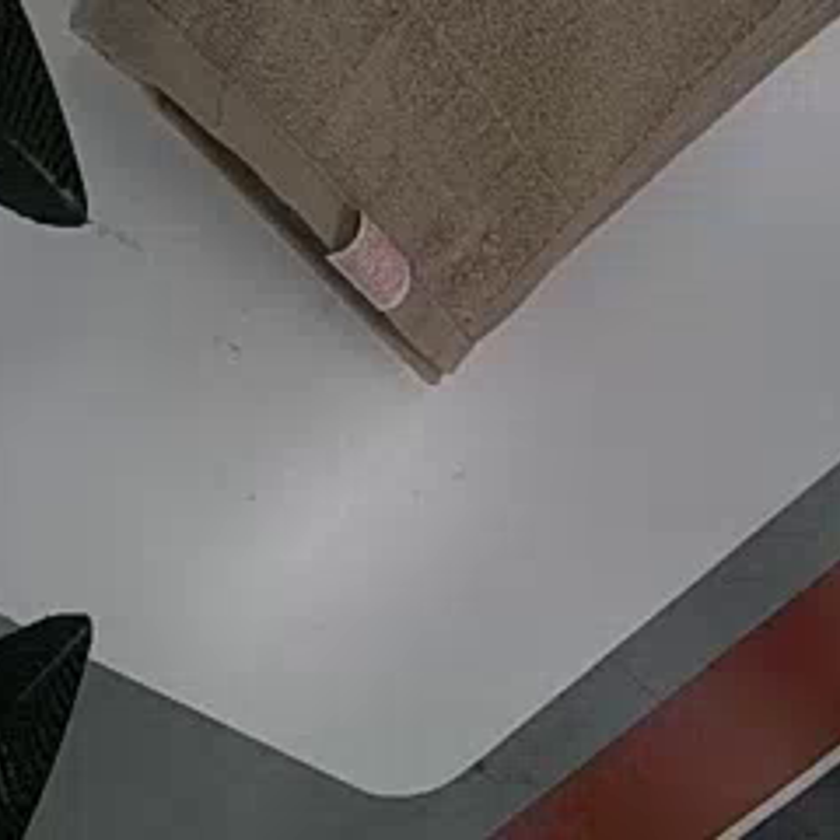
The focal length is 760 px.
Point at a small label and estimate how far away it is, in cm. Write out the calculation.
Location: (376, 264)
Edges: (353, 287), (393, 247)
Size in the image = sqrt((393 - 353)^2 + (287 - 247)^2) = 57 px
Actual size ≈ 1.7 cm
Depth = focal length * actual size / size in the image = 760 * 1.7 / 57 = 22.7 cm
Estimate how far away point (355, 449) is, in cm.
29.2
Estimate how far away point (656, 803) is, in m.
2.163
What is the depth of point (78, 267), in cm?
23.1
